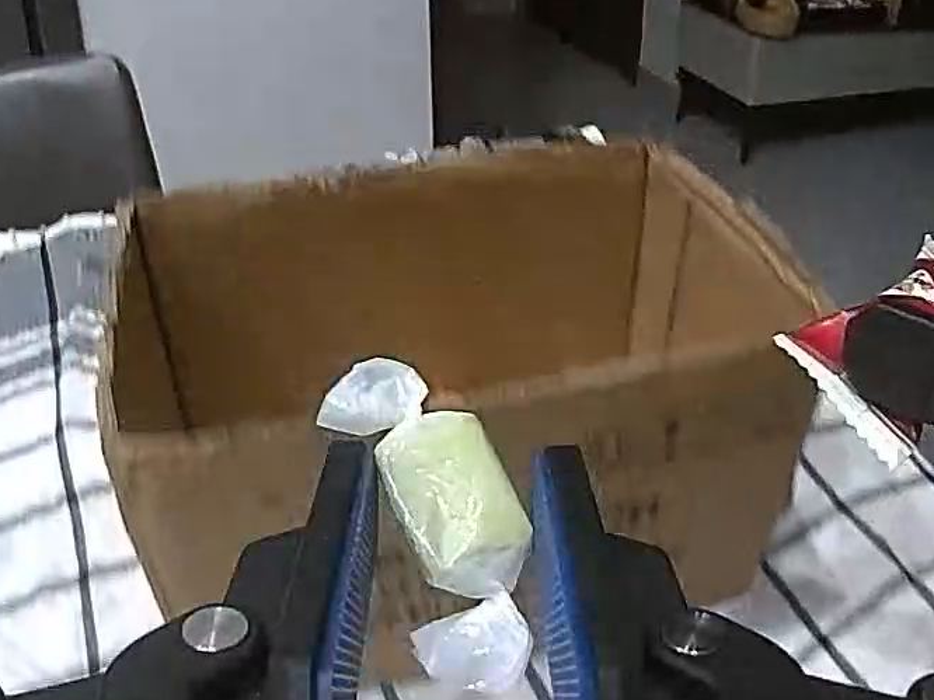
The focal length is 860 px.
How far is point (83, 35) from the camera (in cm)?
127.1
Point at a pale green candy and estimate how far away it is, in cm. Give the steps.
Pixel: (450, 498)
Endpoints: (404, 530), (508, 478)
Size in pixels = sqrt((508 - 404)^2 + (530 - 478)^2) = 116 px
Real size: about 1.7 cm
Depth = focal length * real size / size in pixels = 860 * 1.7 / 116 = 12.6 cm
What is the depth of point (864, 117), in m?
2.646
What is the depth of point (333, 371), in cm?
39.2
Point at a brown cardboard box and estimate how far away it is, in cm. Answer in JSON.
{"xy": [599, 302], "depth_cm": 40.9}
